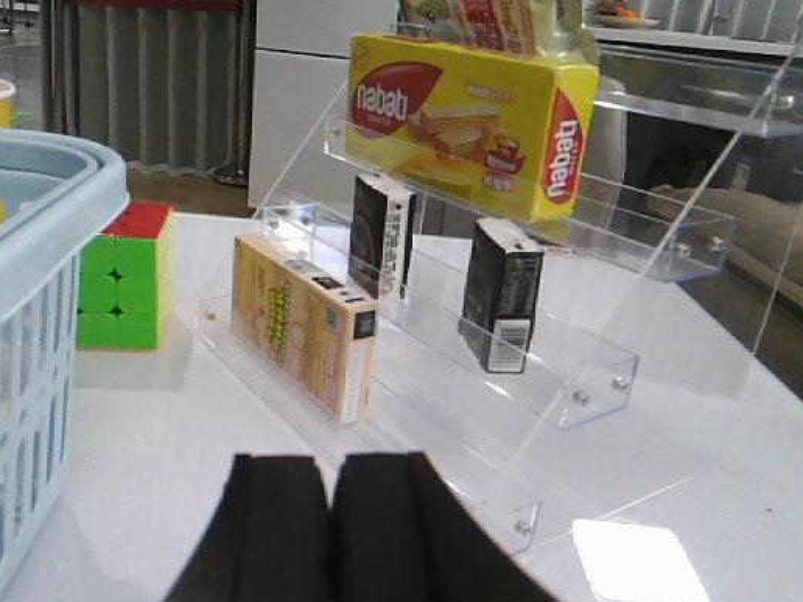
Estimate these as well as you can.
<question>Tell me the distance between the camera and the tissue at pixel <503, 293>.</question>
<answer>Around 405 millimetres.</answer>
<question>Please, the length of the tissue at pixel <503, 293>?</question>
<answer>Around 82 millimetres.</answer>
